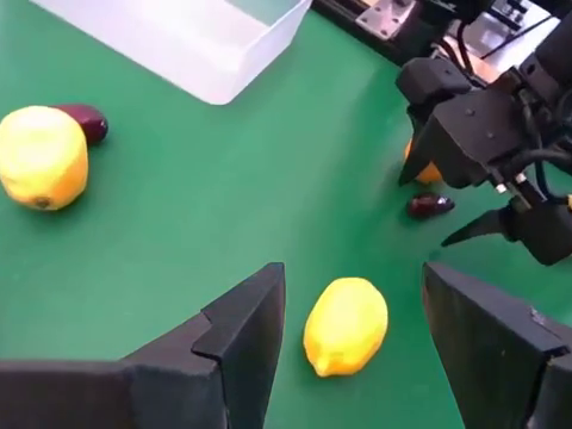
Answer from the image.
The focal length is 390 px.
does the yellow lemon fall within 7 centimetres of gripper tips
No.
